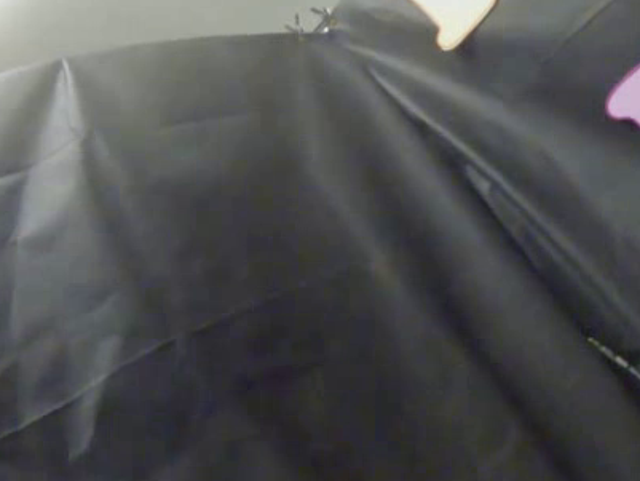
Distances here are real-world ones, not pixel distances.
1. How far from pixel (372, 170) is pixel (248, 206)?
It comes to 25.7 cm.
2. How long would a straight line from pixel (241, 461) to pixel (556, 90) be?
Looks like 86.3 cm.
3. Tell me how far into the scene pixel (241, 461) sits, measured from the camera.
60.4 cm from the camera.
4. How far from the camera would you say pixel (219, 69) is?
Somewhere near 105.3 cm.
5. I'd like to know which is nearer the camera: pixel (372, 170) or pixel (541, 377).
Pretty sure it's pixel (541, 377).
6. I need to know: is pixel (505, 115) over 200 cm from the camera?
nope
